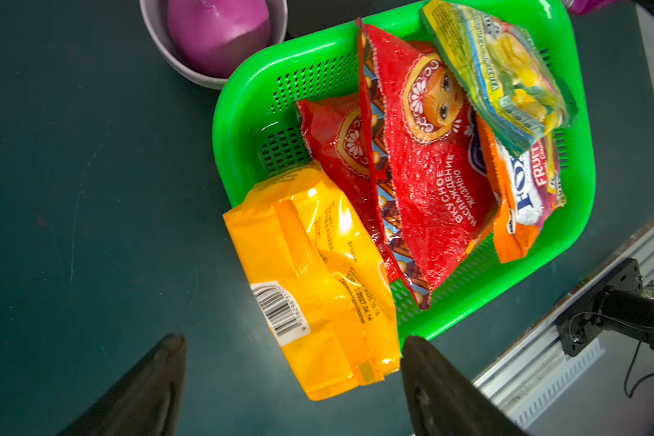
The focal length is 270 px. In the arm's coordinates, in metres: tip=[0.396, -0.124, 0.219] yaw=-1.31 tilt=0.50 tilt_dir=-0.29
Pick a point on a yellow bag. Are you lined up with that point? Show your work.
Yellow bag: pixel (313, 274)
Spot straight below the gripper: (263, 284)
Error right in the picture ≈ 0.027 m
Error up in the picture ≈ 0.007 m
Picture right, in the arm's axes = (cos(yaw), sin(yaw)) = (cos(-1.31), sin(-1.31)) = (0.258, -0.966)
Picture up, in the arm's axes = (-sin(yaw), cos(yaw)) = (0.966, 0.258)
Move = error right × picture right + error up × picture up = 0.027 × (0.258, -0.966) + 0.007 × (0.966, 0.258) = (0.014, -0.024) m
New position = tip + move = (0.396, -0.124) + (0.014, -0.024) = (0.410, -0.148) m
Length of the move = √(0.014² + (-0.024)²) = 0.028 m
Lined up (within 0.02 m)? 0.028 ≥ 0.02, so no
